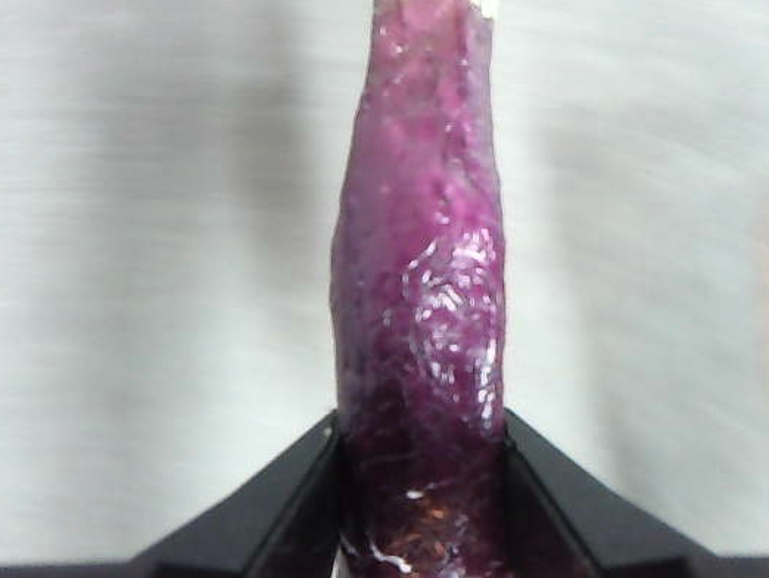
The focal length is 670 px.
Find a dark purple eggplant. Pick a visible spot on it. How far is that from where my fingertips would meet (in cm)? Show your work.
Where the fingertips would meet: at (420, 432), depth ≈ 13.3 cm
Dark purple eggplant: at (422, 341), depth ≈ 10.6 cm
Forward = object depth − fingertip depth = 10.6 − 13.3 = -2.7 cm
Right of the fingertips ≈ 0.0 cm
Down from the fingertips ≈ -2.0 cm
Distance = √(forward² + right² + down²) = √((-2.7)² + 0.0² + (-2.0)²) = 3.4 cm
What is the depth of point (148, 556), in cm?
7.7
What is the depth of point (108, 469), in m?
0.30
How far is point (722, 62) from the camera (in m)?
0.51
